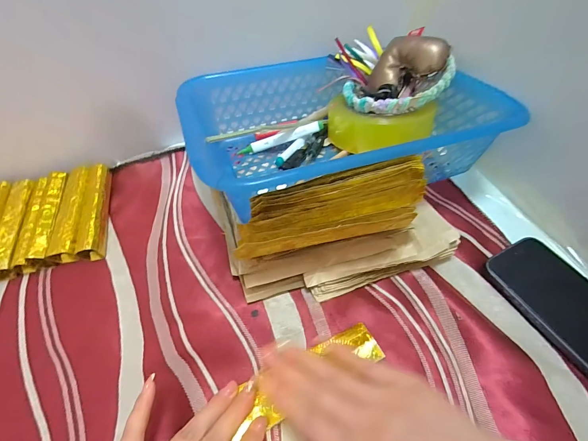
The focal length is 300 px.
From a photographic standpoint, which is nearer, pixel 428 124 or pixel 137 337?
pixel 137 337

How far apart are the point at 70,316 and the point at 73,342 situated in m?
0.027

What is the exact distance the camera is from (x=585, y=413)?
21.8cm

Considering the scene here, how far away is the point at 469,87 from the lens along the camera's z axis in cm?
34.9

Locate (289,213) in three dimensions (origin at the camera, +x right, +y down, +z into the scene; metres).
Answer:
(-0.004, -0.005, 0.247)

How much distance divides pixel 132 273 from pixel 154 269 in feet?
0.075

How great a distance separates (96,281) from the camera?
303 millimetres

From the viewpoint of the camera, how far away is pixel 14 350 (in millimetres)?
266

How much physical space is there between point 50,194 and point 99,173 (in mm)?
56

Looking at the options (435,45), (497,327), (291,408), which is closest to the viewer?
(291,408)

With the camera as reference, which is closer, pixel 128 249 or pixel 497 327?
pixel 497 327

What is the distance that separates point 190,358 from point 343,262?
156 millimetres

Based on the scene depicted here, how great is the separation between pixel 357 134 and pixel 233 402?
12.05 inches

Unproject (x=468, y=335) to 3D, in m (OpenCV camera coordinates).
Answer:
(0.146, 0.096, 0.251)

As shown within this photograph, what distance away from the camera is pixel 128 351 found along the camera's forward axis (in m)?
0.262

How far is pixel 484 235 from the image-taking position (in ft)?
1.033

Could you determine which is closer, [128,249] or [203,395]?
[203,395]

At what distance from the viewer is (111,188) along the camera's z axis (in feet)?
1.254

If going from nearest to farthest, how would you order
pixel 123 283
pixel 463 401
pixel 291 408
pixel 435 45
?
pixel 291 408 < pixel 463 401 < pixel 123 283 < pixel 435 45

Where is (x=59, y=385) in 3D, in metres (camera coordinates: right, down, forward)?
(-0.194, 0.137, 0.247)

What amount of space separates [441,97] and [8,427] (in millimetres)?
538

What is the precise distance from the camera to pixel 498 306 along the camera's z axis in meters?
0.265

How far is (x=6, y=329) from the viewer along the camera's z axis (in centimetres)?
27.9
